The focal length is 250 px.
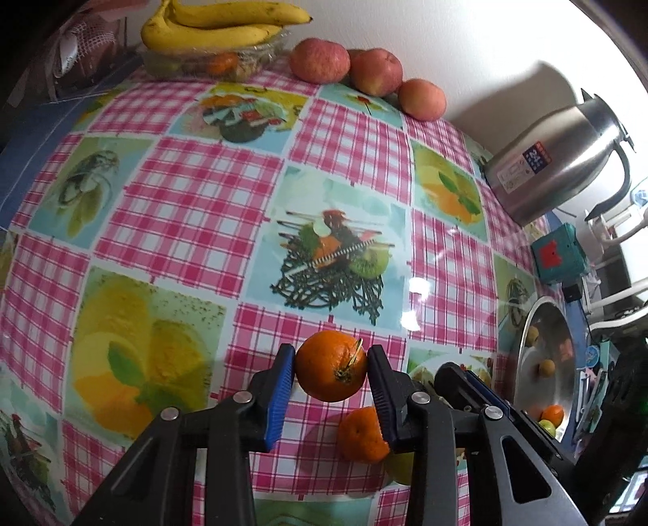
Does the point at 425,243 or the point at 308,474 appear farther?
the point at 425,243

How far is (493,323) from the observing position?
214 millimetres

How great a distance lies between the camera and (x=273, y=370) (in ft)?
0.30

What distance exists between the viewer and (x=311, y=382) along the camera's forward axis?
0.334 ft

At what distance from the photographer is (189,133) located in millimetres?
164

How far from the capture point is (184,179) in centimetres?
15.4

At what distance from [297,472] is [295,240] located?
15.7 cm

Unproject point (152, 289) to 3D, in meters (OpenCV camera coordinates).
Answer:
(-0.111, 0.003, 0.129)

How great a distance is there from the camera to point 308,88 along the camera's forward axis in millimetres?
234

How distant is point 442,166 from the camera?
257 millimetres

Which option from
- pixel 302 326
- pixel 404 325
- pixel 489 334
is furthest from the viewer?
pixel 489 334

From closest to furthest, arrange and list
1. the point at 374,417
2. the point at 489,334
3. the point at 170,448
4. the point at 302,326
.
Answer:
the point at 170,448 → the point at 374,417 → the point at 302,326 → the point at 489,334

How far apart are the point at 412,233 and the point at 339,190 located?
73mm

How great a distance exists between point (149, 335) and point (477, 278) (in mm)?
282

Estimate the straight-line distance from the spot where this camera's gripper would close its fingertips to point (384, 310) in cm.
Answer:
6.3

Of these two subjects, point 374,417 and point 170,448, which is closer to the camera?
point 170,448

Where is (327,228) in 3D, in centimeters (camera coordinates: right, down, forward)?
(-0.1, -4.2, 18.1)

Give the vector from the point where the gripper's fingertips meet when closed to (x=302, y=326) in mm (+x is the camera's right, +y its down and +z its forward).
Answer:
(-16, -9, 24)

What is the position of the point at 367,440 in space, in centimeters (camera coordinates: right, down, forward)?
(2.2, 8.5, 11.5)

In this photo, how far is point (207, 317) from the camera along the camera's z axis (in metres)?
0.14

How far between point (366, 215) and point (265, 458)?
0.19 metres

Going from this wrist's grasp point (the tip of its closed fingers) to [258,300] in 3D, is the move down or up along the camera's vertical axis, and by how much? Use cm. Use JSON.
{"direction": "up", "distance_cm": 2.5}

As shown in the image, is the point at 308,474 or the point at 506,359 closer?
the point at 308,474

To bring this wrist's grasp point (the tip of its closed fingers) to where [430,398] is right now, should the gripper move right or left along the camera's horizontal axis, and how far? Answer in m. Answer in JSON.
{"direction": "right", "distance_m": 0.035}

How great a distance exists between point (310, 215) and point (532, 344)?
275 millimetres

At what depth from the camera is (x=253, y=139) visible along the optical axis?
18.1 cm

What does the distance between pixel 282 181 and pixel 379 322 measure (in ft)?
0.42
